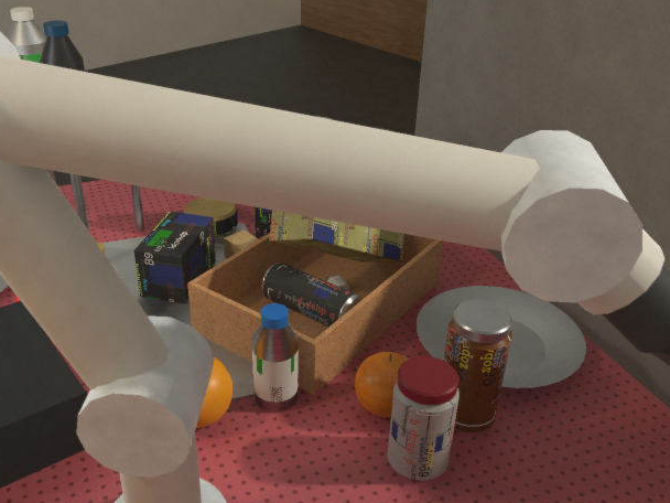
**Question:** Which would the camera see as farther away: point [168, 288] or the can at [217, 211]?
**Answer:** the can at [217, 211]

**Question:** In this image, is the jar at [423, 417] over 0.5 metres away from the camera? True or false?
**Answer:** true

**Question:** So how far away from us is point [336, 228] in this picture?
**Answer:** 0.920 metres

